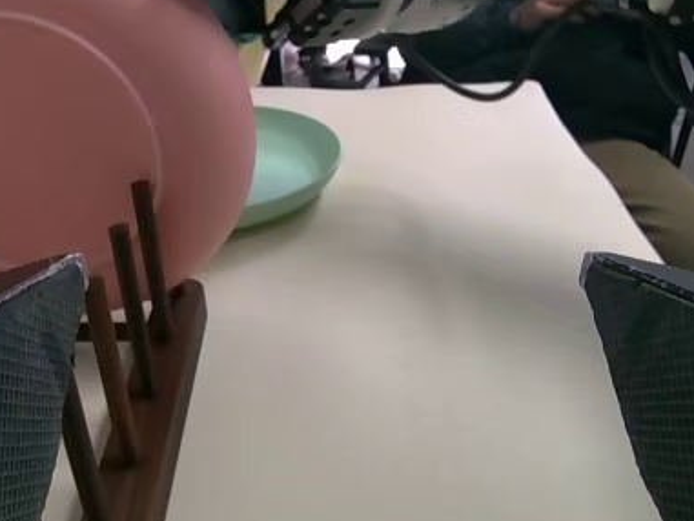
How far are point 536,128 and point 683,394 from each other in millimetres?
543

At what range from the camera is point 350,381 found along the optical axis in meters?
0.327

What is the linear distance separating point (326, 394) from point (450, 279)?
116 millimetres

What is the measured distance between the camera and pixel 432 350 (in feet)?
1.137

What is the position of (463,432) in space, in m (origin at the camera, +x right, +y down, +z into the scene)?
(0.046, 0.069, 0.300)

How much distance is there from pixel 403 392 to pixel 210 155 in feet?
0.432

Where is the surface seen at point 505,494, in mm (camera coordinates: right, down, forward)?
(56, 85, 273)

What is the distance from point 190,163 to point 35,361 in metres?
0.215

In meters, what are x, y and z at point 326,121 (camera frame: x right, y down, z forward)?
(-0.018, -0.119, 0.615)

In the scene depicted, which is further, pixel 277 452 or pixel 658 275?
pixel 277 452

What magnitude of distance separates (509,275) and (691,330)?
328 mm

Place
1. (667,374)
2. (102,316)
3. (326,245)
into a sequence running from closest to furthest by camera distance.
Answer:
(667,374) → (102,316) → (326,245)

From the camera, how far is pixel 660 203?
96.5 centimetres

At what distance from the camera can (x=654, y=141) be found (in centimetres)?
111.3

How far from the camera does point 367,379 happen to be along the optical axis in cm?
32.8

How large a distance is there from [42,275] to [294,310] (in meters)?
0.289

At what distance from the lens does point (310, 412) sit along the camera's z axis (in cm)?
30.8

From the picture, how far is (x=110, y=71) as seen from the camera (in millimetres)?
265

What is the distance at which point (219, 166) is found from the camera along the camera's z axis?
293mm

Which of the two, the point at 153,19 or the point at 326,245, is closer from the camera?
the point at 153,19

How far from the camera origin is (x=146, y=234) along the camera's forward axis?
0.964 feet

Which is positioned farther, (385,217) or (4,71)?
(385,217)

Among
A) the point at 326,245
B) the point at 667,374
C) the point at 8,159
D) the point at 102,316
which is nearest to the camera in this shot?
the point at 667,374
